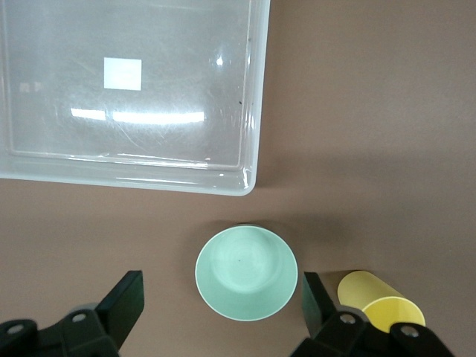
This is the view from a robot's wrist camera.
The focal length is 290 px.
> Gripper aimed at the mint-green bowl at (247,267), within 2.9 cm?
no
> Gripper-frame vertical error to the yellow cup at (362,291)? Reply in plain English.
The up/down move of the end effector in its own frame that lines it up with the yellow cup at (362,291) is 7.6 cm down.
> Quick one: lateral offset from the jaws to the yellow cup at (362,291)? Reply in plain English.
The horizontal offset in the image from the tool tip to the yellow cup at (362,291) is 14.8 cm to the right.
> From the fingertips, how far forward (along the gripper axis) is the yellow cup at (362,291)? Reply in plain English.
For the fingertips to be even with the yellow cup at (362,291), the arm must advance 15.3 cm.
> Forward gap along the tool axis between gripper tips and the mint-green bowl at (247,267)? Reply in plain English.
The forward offset of the mint-green bowl at (247,267) from the gripper's fingertips along the approach axis is 20.8 cm.
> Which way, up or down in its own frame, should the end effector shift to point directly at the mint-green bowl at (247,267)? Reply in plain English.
For pointing at the mint-green bowl at (247,267), the required vertical shift in the gripper's own frame is down.
